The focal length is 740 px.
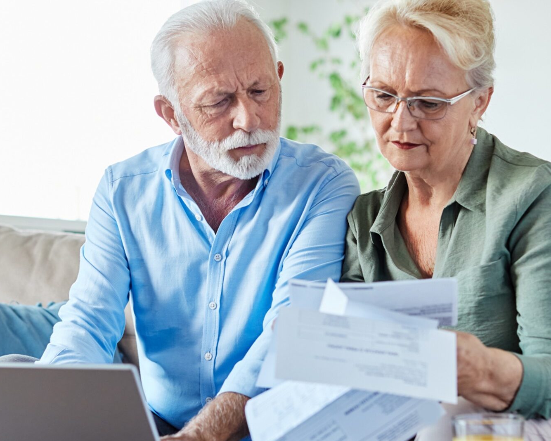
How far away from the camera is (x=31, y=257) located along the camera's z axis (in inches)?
97.3

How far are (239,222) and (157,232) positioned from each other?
21 centimetres

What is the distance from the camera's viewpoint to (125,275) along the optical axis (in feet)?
5.78

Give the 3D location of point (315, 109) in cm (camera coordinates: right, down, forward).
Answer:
(26, -74, 492)

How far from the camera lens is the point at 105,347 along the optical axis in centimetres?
170

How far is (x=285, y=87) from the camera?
5016 millimetres

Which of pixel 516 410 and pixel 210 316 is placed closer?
pixel 516 410

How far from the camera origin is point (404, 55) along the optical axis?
1404 millimetres

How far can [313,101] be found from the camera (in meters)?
4.93

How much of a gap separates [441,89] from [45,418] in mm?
898

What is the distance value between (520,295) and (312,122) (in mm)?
3769

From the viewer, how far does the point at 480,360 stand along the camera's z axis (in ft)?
3.33

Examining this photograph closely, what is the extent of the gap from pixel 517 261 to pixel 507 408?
282 millimetres

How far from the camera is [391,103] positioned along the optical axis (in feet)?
4.75

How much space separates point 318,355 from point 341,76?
414 cm

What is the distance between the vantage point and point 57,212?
364cm

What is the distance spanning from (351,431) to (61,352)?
809 millimetres

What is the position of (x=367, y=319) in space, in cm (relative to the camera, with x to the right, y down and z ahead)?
(11, 11, 85)

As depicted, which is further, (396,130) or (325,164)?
(325,164)

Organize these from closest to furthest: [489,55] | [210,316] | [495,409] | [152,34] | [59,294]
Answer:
[495,409] → [489,55] → [210,316] → [59,294] → [152,34]

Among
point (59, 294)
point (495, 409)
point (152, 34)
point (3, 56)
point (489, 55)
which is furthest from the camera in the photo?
point (152, 34)

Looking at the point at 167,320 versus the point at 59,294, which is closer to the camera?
the point at 167,320

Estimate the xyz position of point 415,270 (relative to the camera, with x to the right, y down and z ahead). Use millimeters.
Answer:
(276, 99, 1467)
